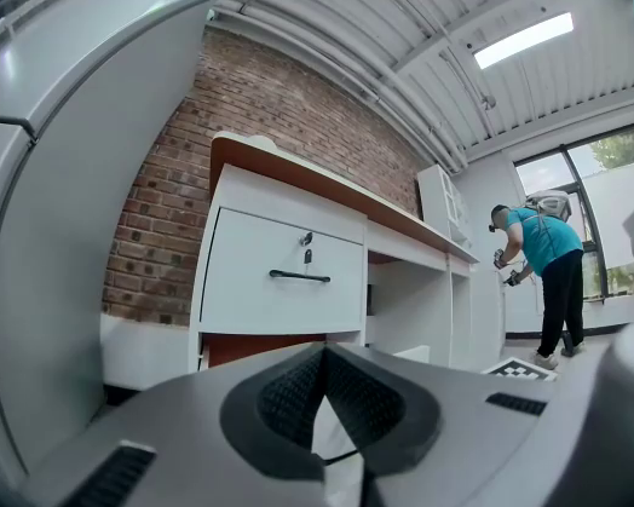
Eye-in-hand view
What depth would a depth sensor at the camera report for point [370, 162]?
Around 138.6 centimetres.
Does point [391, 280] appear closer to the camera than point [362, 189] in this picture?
Nope.
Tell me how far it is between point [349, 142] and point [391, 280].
Around 108.8 centimetres.
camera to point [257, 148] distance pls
Around 23.5 centimetres.
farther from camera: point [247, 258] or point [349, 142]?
Point [349, 142].
